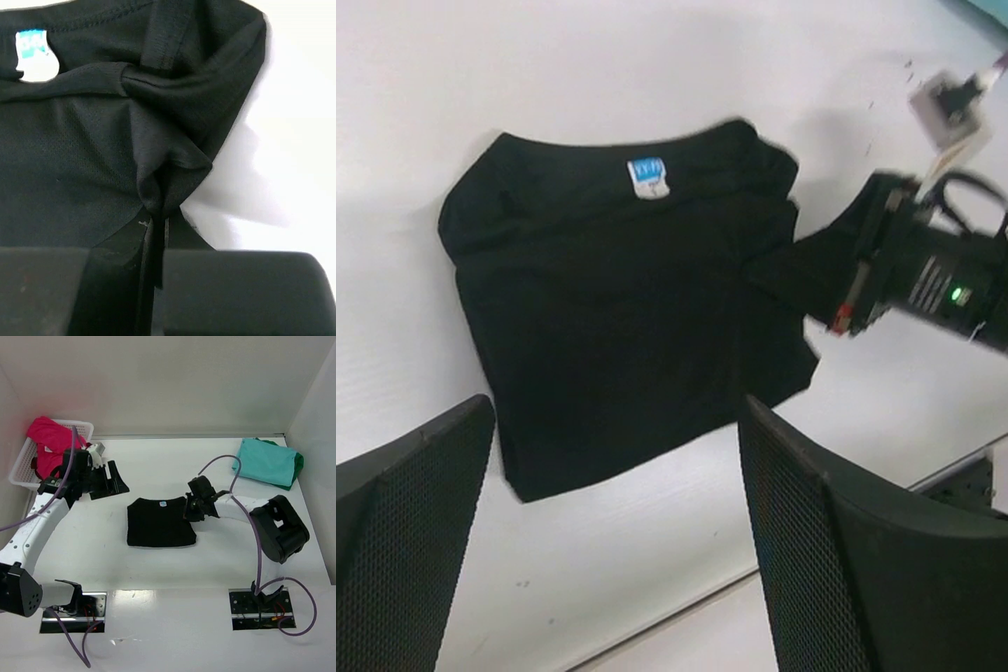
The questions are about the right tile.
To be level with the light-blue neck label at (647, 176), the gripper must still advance 23.0cm.
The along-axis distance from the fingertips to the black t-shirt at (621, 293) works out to 17.3cm.
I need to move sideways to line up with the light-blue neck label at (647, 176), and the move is 1.3cm right.
